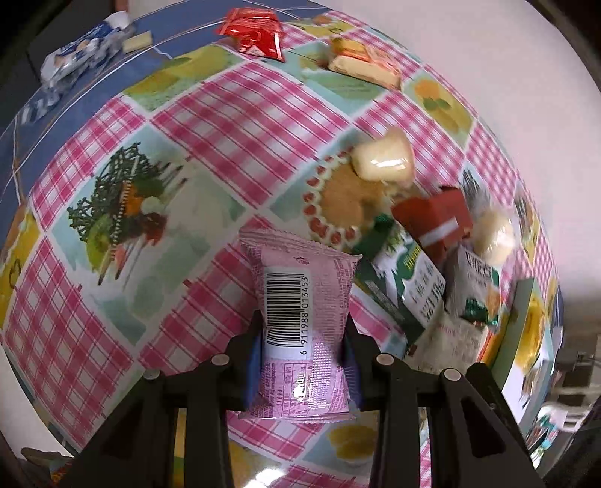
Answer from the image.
distance camera to the spot at <201, 204> (millimeters):
134
depth of the spot at <400, 309> (millimeters):
134
direct distance the spot at <492, 256>–the spot at <480, 347> (millimeters):
92
the spot at <492, 256> observed depth (millimeters):
172
the spot at <468, 107> depth estimate (millimeters):
249
larger camera distance the spot at <155, 192> or the spot at <480, 347>:
spot at <480, 347>
